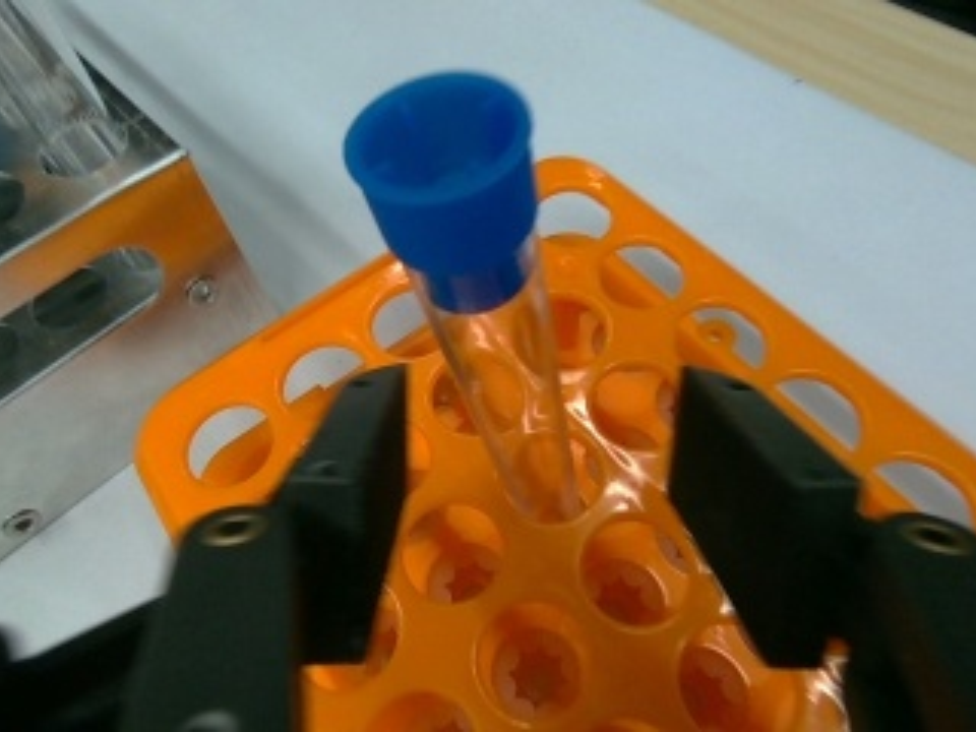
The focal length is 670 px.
Prompt: Which one is farther, camera-wise: the orange rack or the blue cap?
Response: the orange rack

Prompt: Distance of the orange rack at [559, 626] relative to the blue cap at [437, 141], in cm? A rough figure will do.
Response: 8 cm

Prompt: Check whether the width of the blue cap is under 3 cm.
Response: yes

Prompt: The blue cap length, in cm? A rough figure will do.
Response: 2 cm

